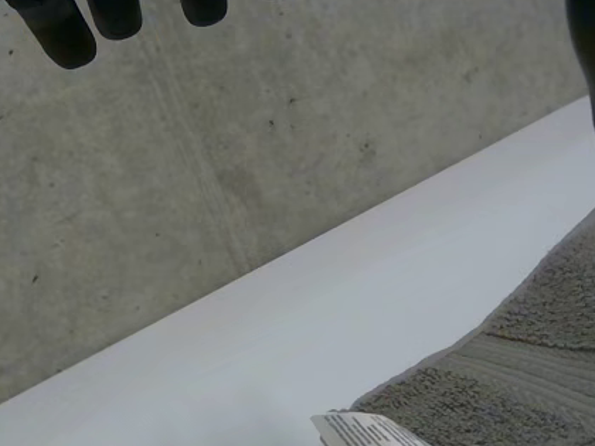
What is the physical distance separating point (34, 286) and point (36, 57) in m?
0.234

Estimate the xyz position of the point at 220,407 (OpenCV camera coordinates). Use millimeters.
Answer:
(-54, 129, 394)

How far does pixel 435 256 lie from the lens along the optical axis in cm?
49.1

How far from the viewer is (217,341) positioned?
0.499 metres

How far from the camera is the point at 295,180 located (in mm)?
683

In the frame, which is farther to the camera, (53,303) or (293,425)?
(53,303)

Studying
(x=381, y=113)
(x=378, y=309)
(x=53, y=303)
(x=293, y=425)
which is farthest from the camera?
(x=381, y=113)

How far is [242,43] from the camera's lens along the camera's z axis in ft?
2.117

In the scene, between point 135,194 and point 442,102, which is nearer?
point 135,194

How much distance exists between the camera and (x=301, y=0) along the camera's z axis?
2.205 feet

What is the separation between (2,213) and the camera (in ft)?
1.807

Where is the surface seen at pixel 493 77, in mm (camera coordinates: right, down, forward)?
(287, -214, 806)

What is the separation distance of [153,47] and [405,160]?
35.4 cm

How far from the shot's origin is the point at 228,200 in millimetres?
648

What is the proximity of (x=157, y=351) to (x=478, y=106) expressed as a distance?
557mm

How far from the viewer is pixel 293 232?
685mm

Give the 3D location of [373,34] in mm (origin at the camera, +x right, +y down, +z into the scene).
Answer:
(99, -246, 717)

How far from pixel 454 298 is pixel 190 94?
376 mm

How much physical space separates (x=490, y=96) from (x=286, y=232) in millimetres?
376

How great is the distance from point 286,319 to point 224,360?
0.213 ft

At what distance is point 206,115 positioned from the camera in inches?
24.88

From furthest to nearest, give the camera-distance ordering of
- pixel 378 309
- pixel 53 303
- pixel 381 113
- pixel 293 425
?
1. pixel 381 113
2. pixel 53 303
3. pixel 378 309
4. pixel 293 425

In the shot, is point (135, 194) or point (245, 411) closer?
point (245, 411)
